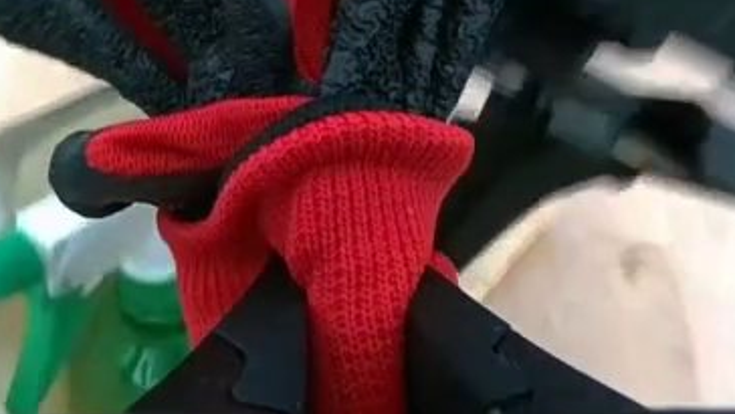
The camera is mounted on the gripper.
Estimate, in the real 3D scene, the distance from the surface at <709, 112> to the red glove at <305, 225>. Use inches. Approximately 6 in.
Estimate, in the real 3D scene, the distance from the surface at <324, 255> to the surface at <614, 307>. Use inches. Approximately 12 in.
Estimate, in the real 3D scene, the distance from the surface at <372, 366> to the surface at <677, 346>. Use inches. Approximately 13 in.
Estimate, in the real 3D scene, the distance from the surface at <628, 281> to the surface at <689, 122>. Use inches. Approximately 8 in.
Which is closer to where the photo was taken from, the surface at <628, 281> or the red glove at <305, 225>? The red glove at <305, 225>.
Is the surface at <689, 122> farther from the camera than the surface at <614, 307>, or is it the other way around? The surface at <614, 307>.
how much behind the surface at <372, 366> is the surface at <709, 112>
Use inches. Approximately 4 in.
